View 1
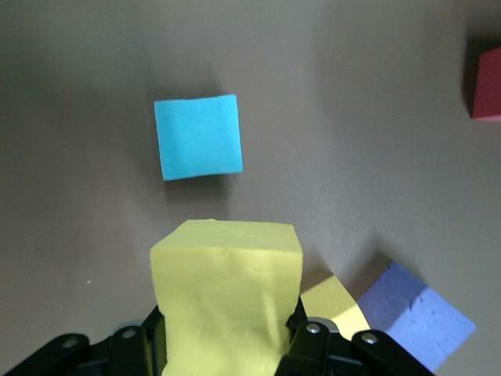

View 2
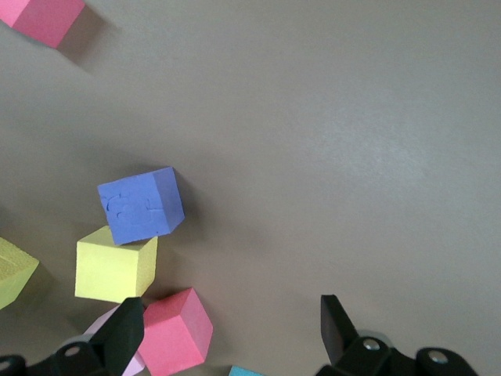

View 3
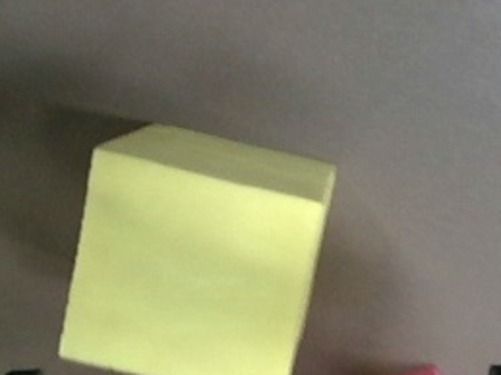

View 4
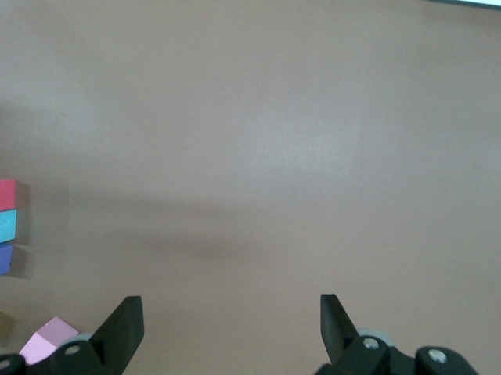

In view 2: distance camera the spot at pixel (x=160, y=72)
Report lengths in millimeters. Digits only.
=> 328
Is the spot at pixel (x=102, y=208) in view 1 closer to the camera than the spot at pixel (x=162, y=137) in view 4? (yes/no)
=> Yes
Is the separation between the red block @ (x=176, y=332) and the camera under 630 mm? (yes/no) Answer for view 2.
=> Yes
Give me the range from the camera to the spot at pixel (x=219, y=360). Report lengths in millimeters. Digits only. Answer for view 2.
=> 378
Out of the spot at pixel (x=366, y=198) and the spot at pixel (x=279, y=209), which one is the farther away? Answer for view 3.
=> spot at pixel (x=366, y=198)
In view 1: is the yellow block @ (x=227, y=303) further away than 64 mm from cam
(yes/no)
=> Yes
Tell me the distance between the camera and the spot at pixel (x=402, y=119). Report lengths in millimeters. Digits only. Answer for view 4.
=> 608
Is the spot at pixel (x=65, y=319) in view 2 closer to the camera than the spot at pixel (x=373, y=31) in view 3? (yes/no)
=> No
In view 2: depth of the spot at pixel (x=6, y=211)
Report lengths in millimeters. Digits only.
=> 359
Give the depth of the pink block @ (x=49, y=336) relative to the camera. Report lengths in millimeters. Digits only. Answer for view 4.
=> 578
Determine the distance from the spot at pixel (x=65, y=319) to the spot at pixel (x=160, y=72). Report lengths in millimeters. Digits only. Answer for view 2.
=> 325
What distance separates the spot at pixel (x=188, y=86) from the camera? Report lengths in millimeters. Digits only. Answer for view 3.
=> 257
